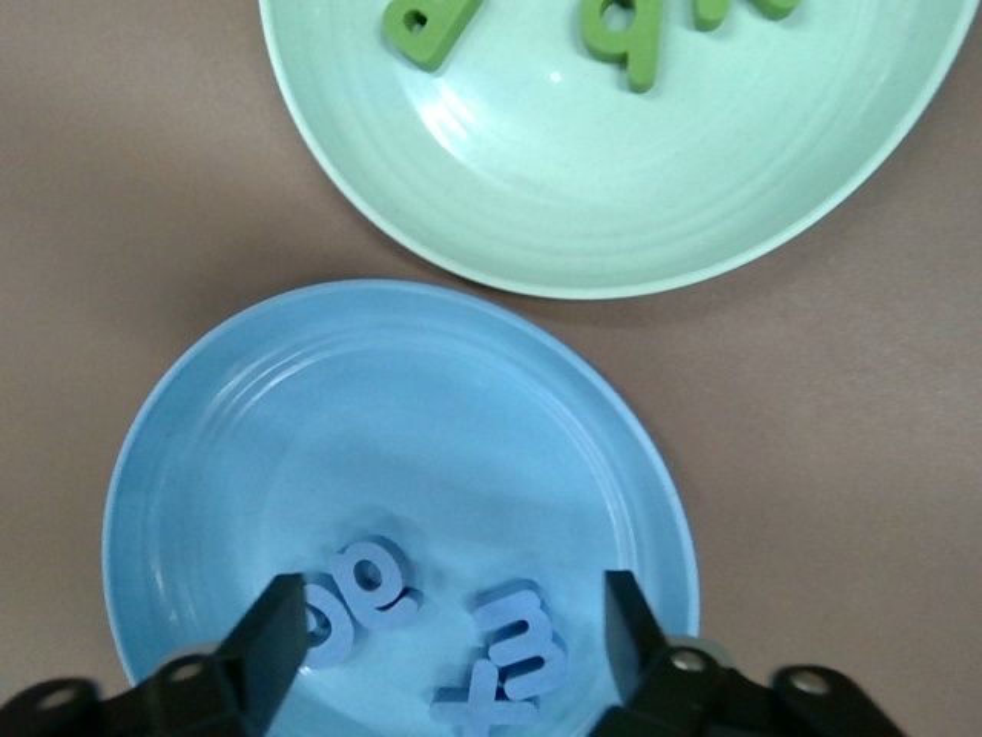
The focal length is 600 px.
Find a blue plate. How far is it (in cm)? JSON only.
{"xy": [278, 416], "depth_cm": 21.6}
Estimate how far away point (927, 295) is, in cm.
18.3
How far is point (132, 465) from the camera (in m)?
0.203
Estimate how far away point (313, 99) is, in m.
0.185
